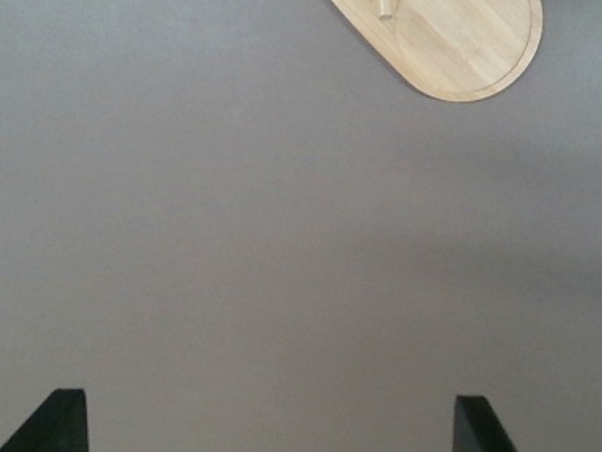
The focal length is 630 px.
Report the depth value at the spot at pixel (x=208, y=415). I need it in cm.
It's roughly 65.9 cm from the lens.
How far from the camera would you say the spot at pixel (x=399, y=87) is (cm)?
Estimated at 56.6 cm.
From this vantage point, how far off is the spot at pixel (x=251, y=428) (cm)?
I'd estimate 66.0 cm.
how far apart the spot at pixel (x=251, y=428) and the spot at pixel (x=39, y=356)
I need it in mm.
Somewhere around 232 mm.
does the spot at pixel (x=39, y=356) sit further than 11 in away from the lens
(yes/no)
yes
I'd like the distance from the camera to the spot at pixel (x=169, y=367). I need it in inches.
The camera is 25.5 in from the spot at pixel (x=169, y=367).
